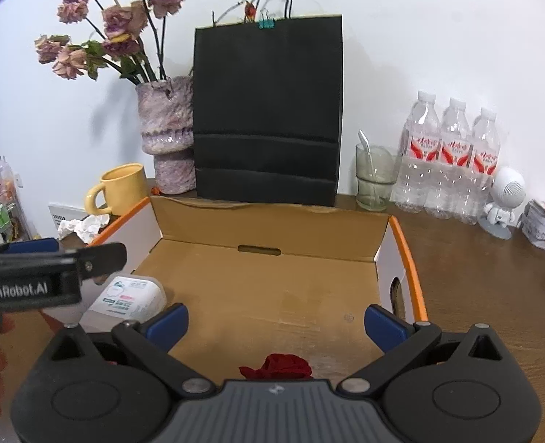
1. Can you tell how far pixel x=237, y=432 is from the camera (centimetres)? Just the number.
3.9
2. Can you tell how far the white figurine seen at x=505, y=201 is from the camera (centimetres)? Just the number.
37.2
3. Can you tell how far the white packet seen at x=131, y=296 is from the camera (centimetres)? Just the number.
22.9
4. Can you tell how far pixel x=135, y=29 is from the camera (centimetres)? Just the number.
31.7
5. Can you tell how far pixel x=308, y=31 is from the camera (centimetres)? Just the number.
32.5
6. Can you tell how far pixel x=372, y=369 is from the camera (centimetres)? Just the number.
5.9
